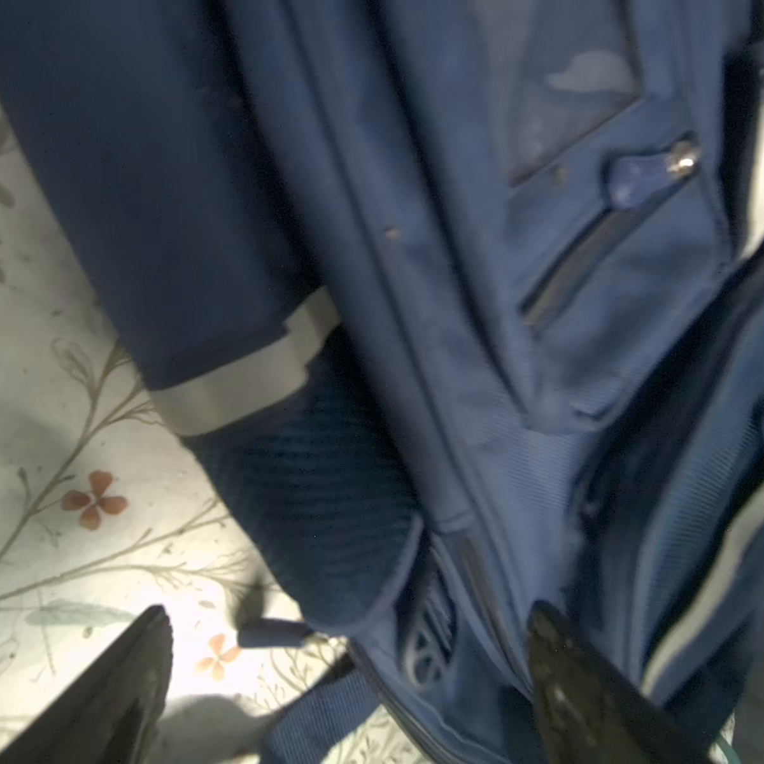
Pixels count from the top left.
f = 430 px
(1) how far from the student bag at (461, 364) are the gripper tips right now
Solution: 63 mm in a straight line.
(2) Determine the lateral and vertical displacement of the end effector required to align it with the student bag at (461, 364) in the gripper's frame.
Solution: Move the gripper 29 mm right and 45 mm up.
